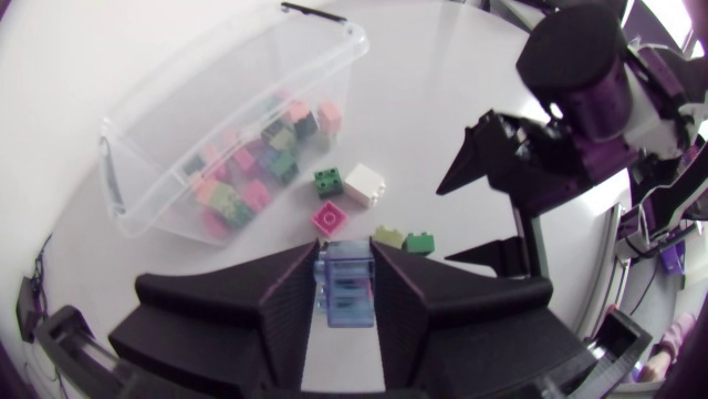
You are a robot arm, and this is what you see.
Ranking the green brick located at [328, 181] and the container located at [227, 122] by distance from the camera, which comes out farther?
The green brick is the more distant one.
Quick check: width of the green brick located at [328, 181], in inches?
Probably around 1.3 inches.
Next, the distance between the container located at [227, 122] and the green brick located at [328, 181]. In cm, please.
Just about 17.1 centimetres.
